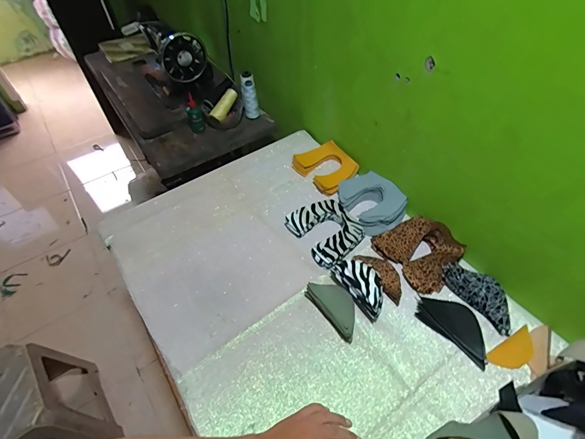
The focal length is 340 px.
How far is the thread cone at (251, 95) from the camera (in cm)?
106.6
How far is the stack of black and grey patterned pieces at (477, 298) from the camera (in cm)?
65.2
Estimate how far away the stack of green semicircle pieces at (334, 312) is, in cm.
64.1
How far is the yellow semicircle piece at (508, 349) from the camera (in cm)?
59.4
